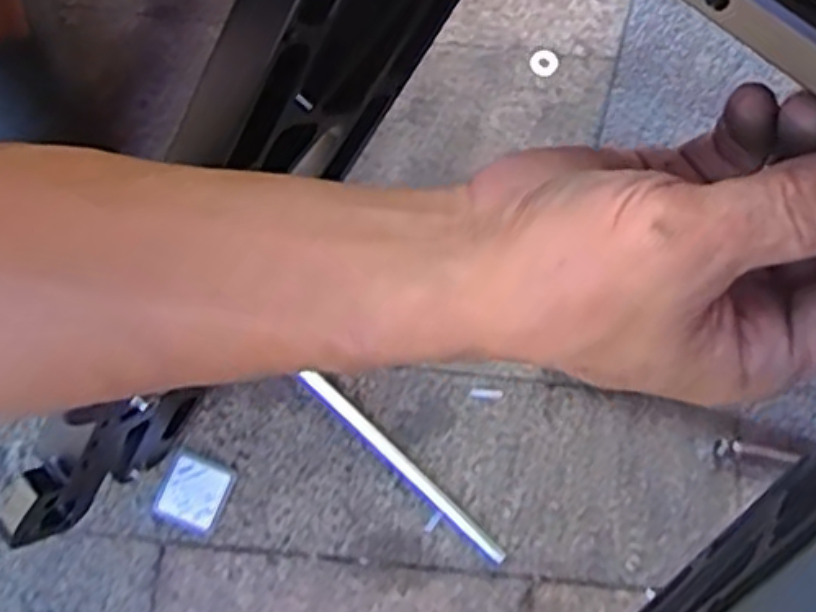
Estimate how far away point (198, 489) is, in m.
0.494
